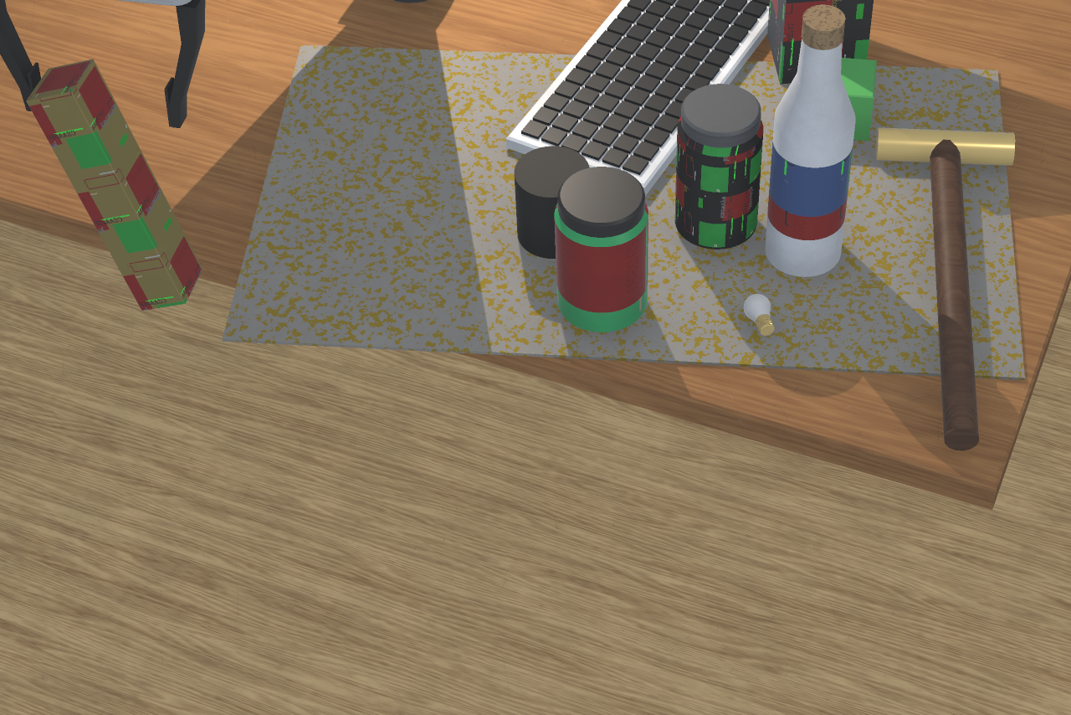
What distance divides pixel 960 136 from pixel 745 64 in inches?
8.32

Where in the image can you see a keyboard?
(642,81)

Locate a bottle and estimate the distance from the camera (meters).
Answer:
(812, 154), 1.513 meters

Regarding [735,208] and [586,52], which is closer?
[735,208]

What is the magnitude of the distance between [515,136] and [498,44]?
0.143 metres

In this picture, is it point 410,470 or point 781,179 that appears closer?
point 781,179

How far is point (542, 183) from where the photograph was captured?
159.1 centimetres

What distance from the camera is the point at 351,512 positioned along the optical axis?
2300mm

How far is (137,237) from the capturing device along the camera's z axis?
147.3cm

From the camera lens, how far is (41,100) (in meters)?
1.410

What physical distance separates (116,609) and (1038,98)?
111.6cm

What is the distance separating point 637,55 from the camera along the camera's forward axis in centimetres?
177.2

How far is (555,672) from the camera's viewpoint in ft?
7.049

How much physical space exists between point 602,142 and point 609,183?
0.618 feet

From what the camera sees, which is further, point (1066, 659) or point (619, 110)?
point (1066, 659)

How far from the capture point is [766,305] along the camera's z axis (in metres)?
1.564

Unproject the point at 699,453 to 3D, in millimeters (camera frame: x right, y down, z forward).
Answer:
(187, 109, 2343)

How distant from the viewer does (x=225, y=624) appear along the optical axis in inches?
86.75

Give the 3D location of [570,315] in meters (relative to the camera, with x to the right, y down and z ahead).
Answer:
(0.026, -0.032, 1.567)
